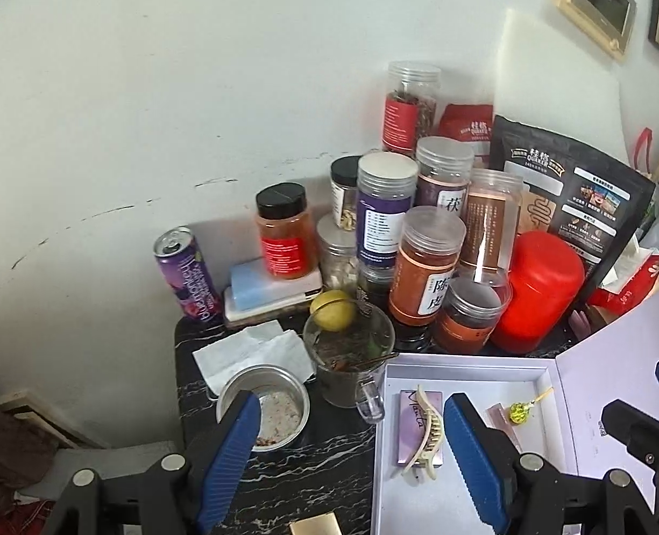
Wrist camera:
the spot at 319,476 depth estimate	0.30 m
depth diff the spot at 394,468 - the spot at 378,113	-0.07 m
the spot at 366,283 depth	0.38 m
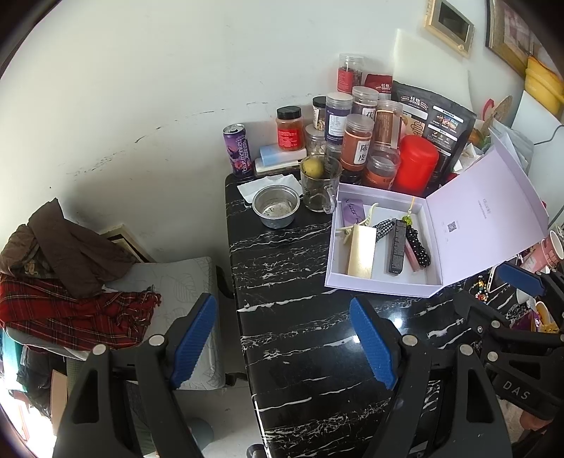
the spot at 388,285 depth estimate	0.33 m
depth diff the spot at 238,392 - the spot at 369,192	0.41 m
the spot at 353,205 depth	0.46 m
